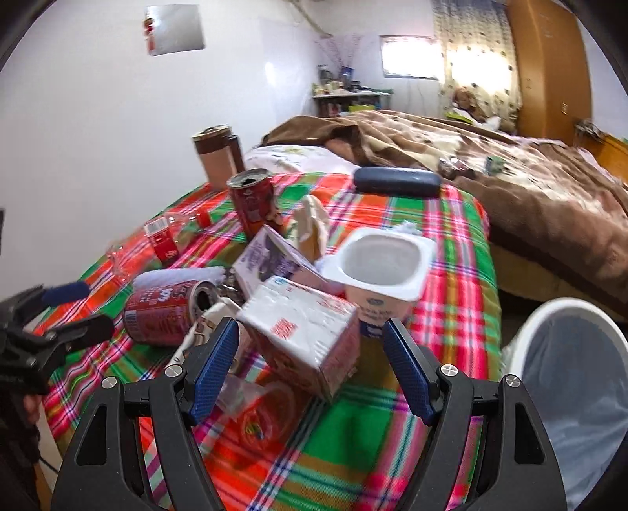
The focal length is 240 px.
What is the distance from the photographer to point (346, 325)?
3.98 inches

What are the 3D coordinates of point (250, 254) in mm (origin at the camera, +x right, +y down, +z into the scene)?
(-50, -6, 207)

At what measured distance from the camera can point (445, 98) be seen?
5.588 ft

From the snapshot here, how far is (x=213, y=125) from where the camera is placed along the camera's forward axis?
1263mm

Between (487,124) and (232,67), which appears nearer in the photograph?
(232,67)

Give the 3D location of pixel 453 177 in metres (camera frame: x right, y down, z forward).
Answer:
(0.404, -0.232, 0.555)

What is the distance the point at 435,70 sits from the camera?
1.637 m

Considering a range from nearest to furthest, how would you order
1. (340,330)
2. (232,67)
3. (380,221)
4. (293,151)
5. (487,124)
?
(340,330) < (380,221) < (293,151) < (232,67) < (487,124)

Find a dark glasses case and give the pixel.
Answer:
[397,181]

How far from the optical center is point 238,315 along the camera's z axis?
11.5 cm

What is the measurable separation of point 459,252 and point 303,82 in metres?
2.392

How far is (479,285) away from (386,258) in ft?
0.376

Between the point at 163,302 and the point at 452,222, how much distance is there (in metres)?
0.324

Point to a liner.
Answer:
[569,377]

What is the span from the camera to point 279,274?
0.555 ft

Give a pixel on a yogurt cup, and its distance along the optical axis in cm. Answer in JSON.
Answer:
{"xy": [381, 267], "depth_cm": 15.6}

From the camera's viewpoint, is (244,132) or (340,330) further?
(244,132)

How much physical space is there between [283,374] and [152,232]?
24.1cm

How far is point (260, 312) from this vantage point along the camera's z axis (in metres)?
0.113

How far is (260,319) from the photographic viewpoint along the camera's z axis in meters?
0.110
